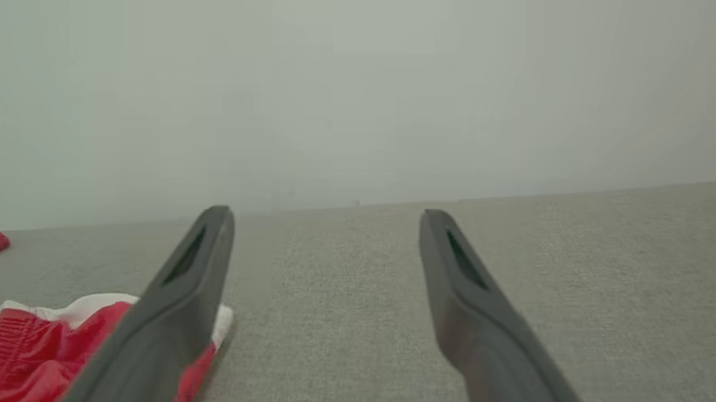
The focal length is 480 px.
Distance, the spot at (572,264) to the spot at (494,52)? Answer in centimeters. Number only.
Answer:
30.3
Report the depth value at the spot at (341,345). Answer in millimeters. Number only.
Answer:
273
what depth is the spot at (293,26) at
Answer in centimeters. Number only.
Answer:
54.9
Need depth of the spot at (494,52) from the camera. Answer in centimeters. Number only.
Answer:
53.6
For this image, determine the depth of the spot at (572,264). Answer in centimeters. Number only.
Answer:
31.6
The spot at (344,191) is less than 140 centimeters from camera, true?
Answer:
Yes
